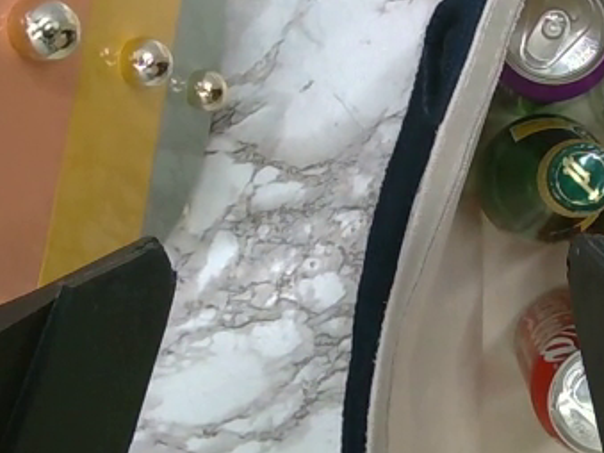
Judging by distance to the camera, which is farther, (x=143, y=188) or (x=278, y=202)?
(x=278, y=202)

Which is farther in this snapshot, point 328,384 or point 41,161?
point 328,384

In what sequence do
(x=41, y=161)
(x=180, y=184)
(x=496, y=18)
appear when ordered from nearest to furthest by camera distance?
(x=496, y=18) → (x=41, y=161) → (x=180, y=184)

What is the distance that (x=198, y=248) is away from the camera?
18.33 inches

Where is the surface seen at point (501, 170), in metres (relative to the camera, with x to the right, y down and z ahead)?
(0.095, -0.027, 0.324)

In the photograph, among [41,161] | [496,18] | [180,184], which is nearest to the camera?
[496,18]

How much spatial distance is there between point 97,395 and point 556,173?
0.17 metres

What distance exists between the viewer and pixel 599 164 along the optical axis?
23.2cm

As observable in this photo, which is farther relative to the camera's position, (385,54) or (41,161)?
(385,54)

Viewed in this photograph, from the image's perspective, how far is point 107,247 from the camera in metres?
0.34

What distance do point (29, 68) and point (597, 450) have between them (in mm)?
281

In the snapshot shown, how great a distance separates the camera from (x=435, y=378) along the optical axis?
346 millimetres

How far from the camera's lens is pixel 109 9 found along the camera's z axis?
29.4cm

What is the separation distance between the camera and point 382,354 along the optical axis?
0.612ft

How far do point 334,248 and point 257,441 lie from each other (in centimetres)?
13.2

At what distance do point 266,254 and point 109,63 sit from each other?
0.609 ft

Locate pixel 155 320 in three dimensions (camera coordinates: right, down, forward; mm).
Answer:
(-29, 18, 147)

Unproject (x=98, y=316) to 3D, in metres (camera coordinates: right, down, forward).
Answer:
(-0.032, 0.014, 0.119)

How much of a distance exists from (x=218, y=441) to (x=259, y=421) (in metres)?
0.03

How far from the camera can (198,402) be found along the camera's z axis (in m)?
0.47

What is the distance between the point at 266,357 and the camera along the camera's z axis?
1.511 ft

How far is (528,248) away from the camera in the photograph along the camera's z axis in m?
0.42
